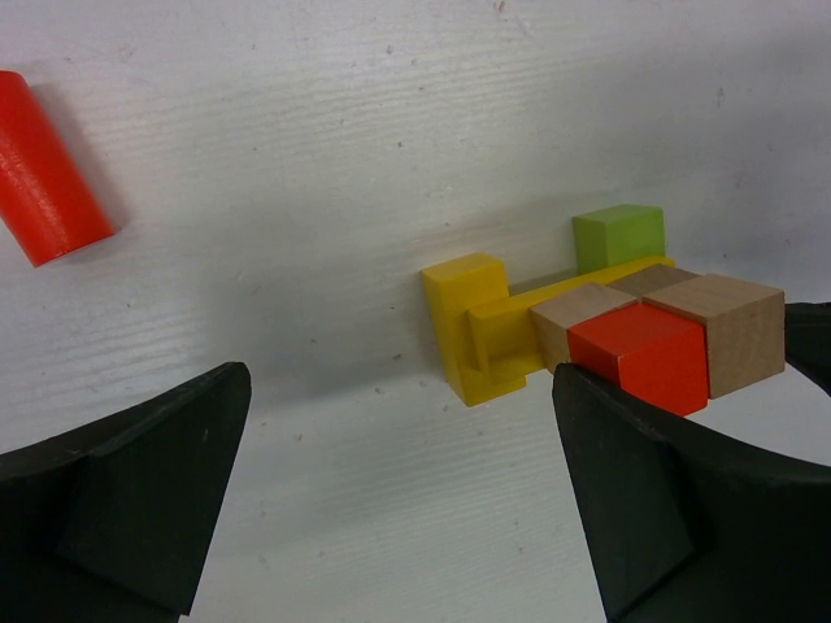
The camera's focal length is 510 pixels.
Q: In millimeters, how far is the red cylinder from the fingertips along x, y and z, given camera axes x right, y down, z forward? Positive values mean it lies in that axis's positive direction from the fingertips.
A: (-100, -55, -3)
